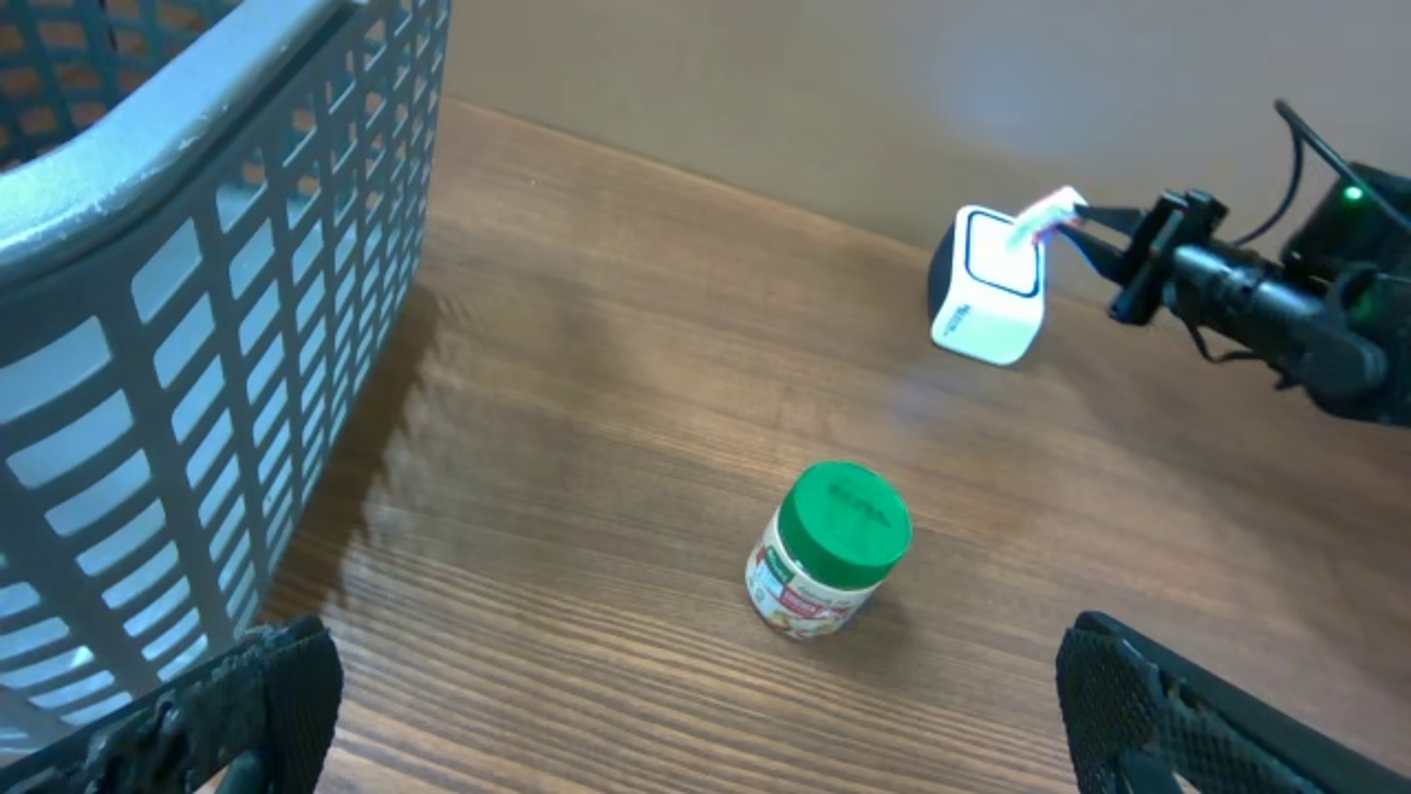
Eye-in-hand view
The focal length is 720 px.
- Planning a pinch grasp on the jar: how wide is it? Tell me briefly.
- From the image, the width of the jar is estimated at 62 millimetres.
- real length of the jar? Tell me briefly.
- The span of the jar along its longest direction is 102 millimetres.
